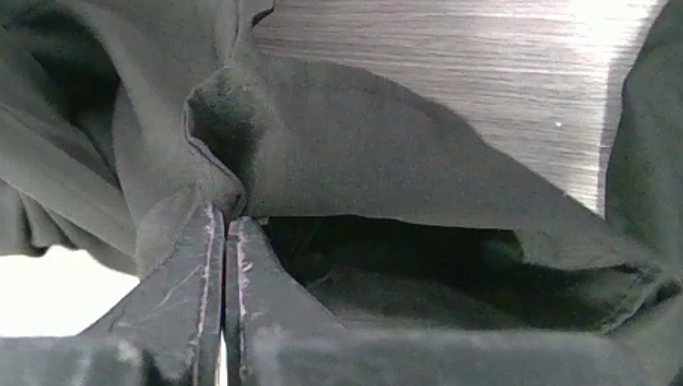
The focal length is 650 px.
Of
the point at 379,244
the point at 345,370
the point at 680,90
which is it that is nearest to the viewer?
the point at 345,370

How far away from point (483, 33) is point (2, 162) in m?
0.239

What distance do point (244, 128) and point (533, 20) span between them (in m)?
0.222

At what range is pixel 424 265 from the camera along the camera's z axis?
0.249 m

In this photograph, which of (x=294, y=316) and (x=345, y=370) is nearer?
(x=345, y=370)

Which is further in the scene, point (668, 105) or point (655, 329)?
point (668, 105)

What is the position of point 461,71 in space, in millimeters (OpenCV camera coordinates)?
(61, -64, 349)

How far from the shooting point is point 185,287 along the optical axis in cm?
9.2

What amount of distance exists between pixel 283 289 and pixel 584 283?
0.174 metres

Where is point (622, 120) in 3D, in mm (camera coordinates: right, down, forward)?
(126, -34, 317)

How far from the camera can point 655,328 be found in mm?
245

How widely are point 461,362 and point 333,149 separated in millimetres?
143

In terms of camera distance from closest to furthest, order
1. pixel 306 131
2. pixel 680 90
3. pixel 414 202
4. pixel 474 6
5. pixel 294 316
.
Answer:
pixel 294 316, pixel 306 131, pixel 414 202, pixel 680 90, pixel 474 6

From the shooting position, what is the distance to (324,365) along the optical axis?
0.034 meters

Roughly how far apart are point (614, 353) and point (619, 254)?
0.208 metres

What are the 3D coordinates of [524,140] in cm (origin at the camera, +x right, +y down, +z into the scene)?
(8.9, -2.7, 34.1)

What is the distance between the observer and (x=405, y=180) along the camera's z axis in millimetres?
195

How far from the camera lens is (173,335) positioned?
74 millimetres

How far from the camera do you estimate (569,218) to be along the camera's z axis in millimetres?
225

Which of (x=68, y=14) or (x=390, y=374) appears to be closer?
(x=390, y=374)

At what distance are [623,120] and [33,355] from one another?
12.55 inches

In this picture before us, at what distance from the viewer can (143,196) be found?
23.2cm

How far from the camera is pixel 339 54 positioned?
373 millimetres
